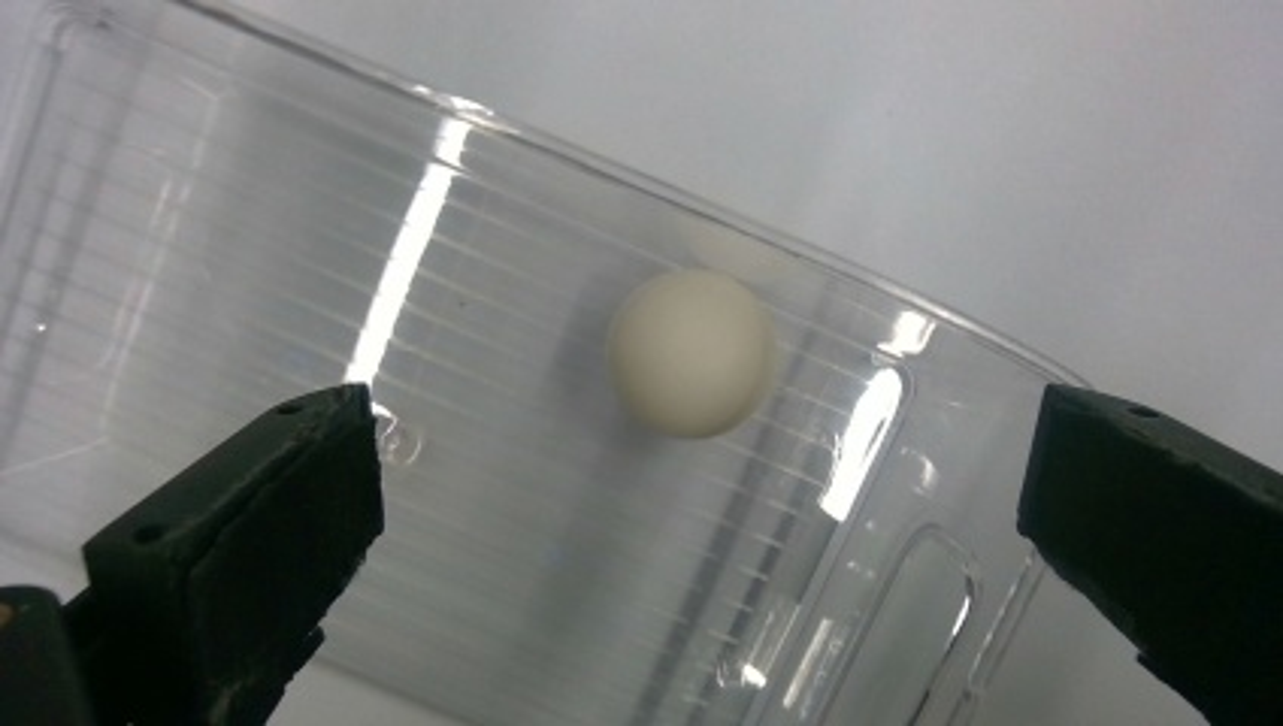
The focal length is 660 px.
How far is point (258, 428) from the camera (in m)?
0.07
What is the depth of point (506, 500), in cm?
19.2
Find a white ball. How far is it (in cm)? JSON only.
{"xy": [691, 352], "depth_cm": 14.3}
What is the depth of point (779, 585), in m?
0.19
